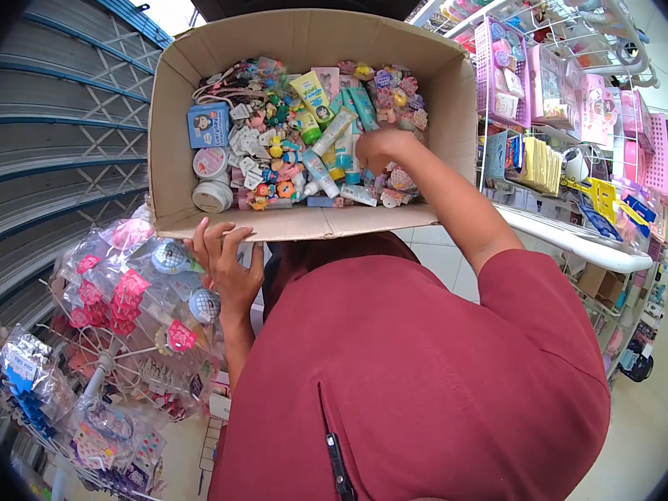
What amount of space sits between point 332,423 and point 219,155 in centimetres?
52.6

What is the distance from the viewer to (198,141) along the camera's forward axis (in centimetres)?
45.9

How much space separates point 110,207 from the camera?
81.6 centimetres

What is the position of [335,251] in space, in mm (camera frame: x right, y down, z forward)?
(3, 1, 427)

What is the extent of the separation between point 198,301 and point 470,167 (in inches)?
21.00

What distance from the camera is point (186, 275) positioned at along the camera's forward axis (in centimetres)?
41.5

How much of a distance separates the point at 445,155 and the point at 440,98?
0.442 ft

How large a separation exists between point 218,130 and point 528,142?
23.93 inches

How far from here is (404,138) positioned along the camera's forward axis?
37.0cm

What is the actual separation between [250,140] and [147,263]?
1.034 feet

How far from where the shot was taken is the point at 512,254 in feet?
0.841

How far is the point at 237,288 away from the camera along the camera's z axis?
373mm

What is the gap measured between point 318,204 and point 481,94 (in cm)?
45.2

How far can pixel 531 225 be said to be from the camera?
282mm

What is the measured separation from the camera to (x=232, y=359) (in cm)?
37.8

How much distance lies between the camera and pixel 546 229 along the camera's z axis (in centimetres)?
25.2

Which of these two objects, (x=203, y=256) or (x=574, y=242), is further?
(x=203, y=256)

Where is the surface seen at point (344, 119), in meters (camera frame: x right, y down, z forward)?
(0.021, -0.284, 0.509)

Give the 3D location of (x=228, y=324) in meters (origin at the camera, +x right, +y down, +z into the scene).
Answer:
(-0.171, 0.120, 0.380)
